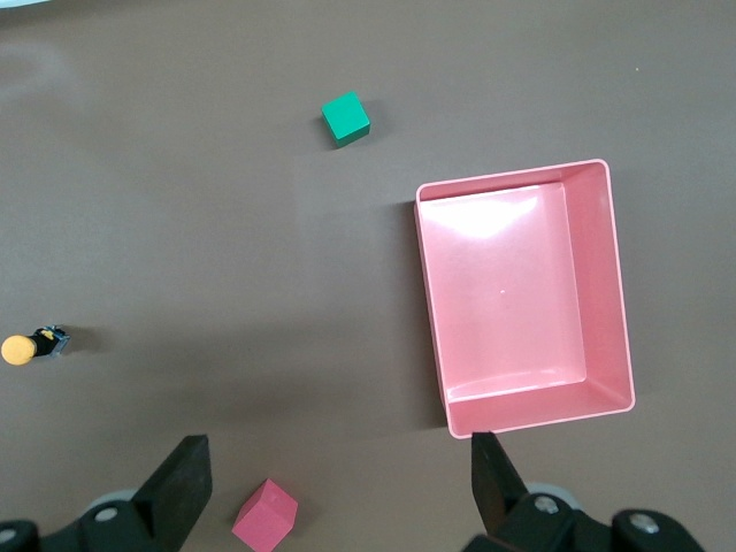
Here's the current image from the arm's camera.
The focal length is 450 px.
[request] how wide would u say the green cube is
a. 8 centimeters
b. 5 centimeters
[reply] b
[request] distance from camera to the pink bin?
a. 65 centimeters
b. 41 centimeters
[reply] a
